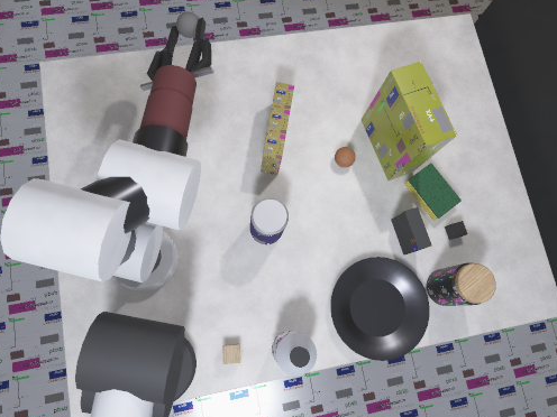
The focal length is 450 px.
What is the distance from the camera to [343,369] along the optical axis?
1.417 m

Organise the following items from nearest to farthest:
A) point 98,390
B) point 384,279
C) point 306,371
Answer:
point 98,390 < point 306,371 < point 384,279

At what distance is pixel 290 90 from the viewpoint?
0.856 meters

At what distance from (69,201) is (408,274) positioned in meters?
0.634

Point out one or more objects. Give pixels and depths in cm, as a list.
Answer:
- ball (345,157): 89.0 cm
- bottle (294,352): 68.2 cm
- plate (380,308): 86.3 cm
- block (231,353): 79.8 cm

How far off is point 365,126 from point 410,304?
0.379 m

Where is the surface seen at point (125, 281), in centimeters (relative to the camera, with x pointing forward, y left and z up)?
(80.9, 27.5, -13.2)

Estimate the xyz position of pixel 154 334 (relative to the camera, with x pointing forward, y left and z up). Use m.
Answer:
(0.564, 0.156, -0.159)

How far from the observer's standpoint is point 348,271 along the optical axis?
85.9 centimetres

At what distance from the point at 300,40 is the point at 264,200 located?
0.424 meters

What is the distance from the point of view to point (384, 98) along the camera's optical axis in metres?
0.816

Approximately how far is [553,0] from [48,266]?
3.213 feet

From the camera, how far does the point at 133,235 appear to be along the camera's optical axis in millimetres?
620

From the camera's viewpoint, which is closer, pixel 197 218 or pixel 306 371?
pixel 306 371

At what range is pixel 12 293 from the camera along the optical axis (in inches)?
54.94

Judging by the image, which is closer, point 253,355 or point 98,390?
point 98,390

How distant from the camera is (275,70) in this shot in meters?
0.968

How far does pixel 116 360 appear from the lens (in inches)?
21.27
